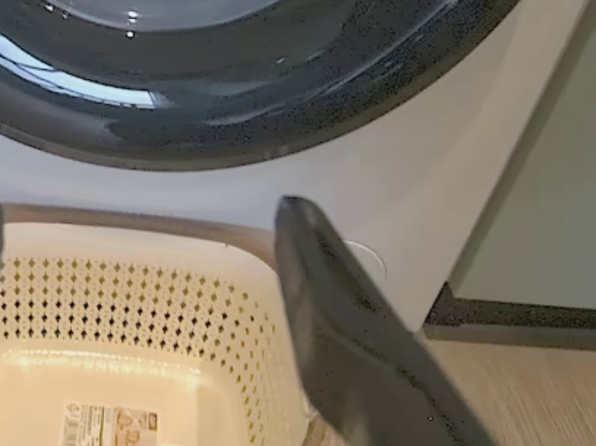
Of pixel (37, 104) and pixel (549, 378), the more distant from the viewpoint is pixel (549, 378).
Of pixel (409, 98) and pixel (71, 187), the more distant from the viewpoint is pixel (71, 187).
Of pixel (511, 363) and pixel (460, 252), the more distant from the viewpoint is pixel (511, 363).
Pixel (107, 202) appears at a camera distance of 57.9cm.
